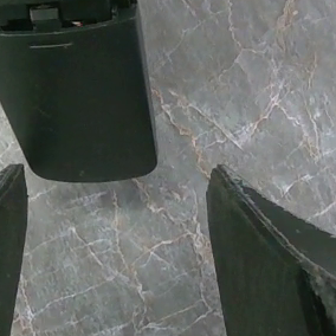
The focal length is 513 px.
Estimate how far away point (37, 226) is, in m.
0.181
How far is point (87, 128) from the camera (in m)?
0.133
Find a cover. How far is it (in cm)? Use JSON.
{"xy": [79, 98], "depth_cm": 12.5}
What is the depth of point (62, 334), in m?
0.178
